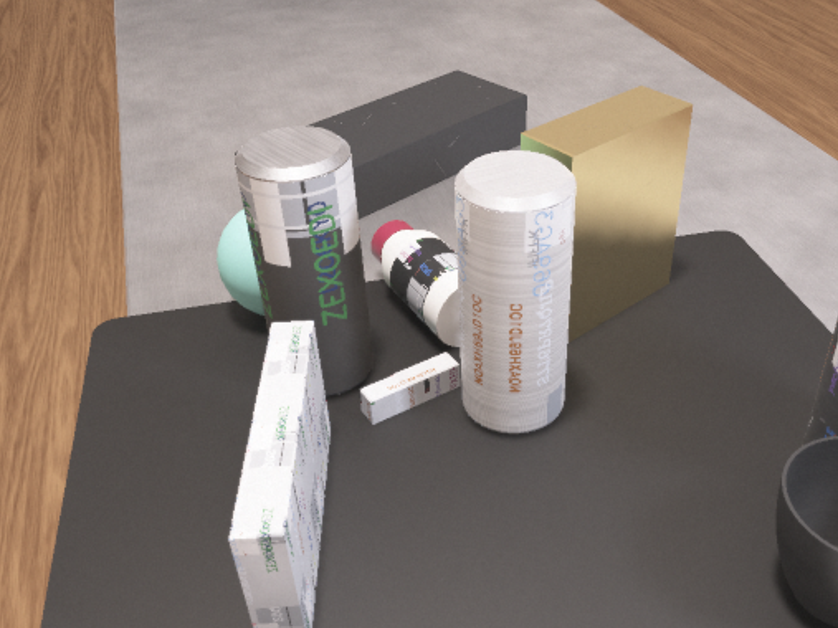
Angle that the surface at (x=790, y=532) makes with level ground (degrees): 86
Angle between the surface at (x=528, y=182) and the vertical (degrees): 90
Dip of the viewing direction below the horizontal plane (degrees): 36
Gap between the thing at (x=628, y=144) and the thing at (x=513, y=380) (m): 0.03
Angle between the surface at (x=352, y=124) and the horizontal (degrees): 0
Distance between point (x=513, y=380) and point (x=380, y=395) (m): 0.07
